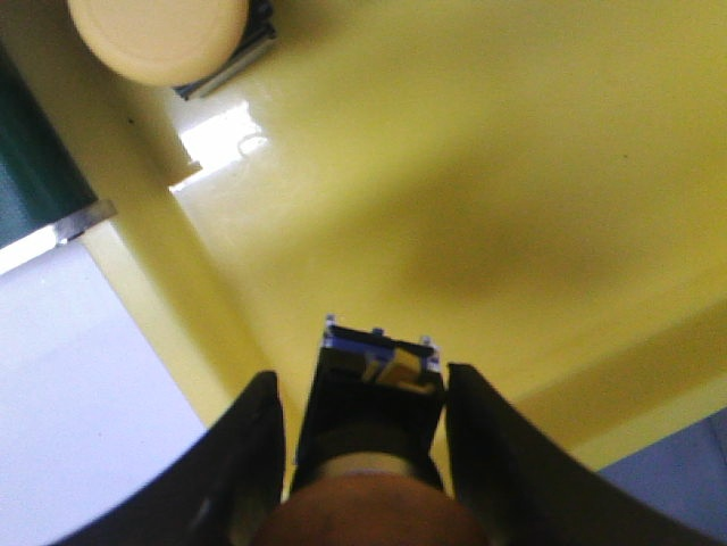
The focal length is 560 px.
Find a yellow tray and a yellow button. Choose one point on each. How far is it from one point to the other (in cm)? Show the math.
Yellow tray: at (491, 176), depth ~ 21.9 cm
Yellow button: at (160, 42), depth ~ 12.9 cm
Difference across the image ~ 9.9 cm
Depth difference = 21.9 - 12.9 = 9.0 cm
Distance = sqrt(difference across the image**2 + depth difference**2) = sqrt(9.9**2 + 9.0**2) = 13.4 cm
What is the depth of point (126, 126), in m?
0.198
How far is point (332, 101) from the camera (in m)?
0.209
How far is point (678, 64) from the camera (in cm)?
21.4
